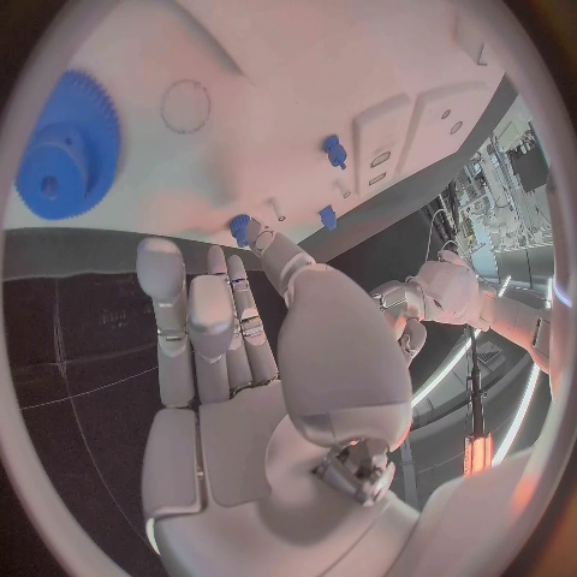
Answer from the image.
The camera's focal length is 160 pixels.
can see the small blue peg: Yes
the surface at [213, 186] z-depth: 10 centimetres
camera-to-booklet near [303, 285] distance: Booklet not found
